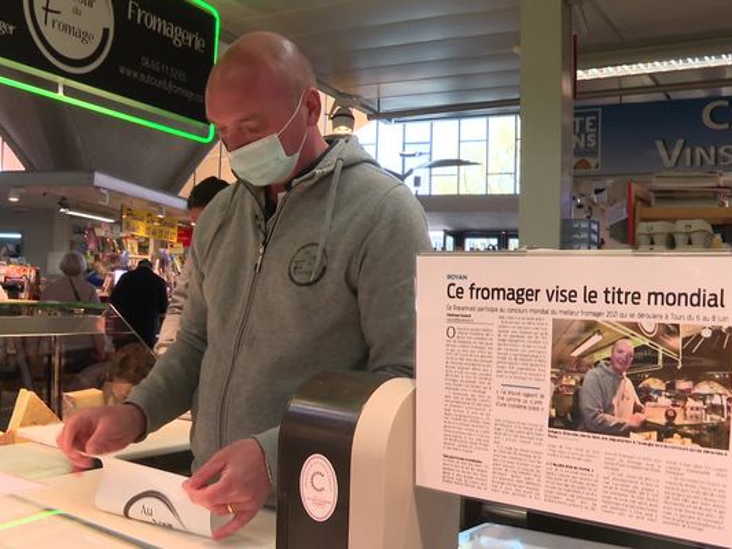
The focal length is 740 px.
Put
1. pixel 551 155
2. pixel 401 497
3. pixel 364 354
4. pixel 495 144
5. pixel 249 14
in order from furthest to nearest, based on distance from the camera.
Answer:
pixel 495 144
pixel 249 14
pixel 551 155
pixel 364 354
pixel 401 497

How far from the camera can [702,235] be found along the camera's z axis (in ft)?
11.0

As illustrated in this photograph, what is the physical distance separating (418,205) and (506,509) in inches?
23.7

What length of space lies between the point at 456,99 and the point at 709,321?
7704mm

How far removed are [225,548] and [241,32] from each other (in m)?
5.32

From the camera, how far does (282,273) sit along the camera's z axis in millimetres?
1317

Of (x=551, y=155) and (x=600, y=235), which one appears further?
(x=600, y=235)

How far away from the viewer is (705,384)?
2.08 feet

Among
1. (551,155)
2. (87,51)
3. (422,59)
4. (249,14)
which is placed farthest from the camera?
(422,59)

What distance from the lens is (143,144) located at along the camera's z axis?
8175mm

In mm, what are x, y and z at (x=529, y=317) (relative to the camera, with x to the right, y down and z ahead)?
(157, 42, 716)

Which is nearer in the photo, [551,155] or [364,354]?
[364,354]

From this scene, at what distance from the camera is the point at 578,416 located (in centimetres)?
69

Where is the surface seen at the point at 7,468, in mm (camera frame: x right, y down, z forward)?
(-695, 377, 1445)

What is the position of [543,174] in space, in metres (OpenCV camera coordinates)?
(1.07, -0.60, 4.48)

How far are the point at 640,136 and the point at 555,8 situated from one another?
3.17m

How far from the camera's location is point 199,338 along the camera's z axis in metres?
1.58

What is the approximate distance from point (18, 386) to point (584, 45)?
18.3ft

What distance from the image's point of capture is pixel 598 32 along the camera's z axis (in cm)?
594

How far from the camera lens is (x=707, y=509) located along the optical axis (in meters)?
0.63

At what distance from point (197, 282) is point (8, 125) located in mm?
7002

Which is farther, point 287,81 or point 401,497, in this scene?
point 287,81

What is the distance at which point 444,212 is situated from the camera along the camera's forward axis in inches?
609
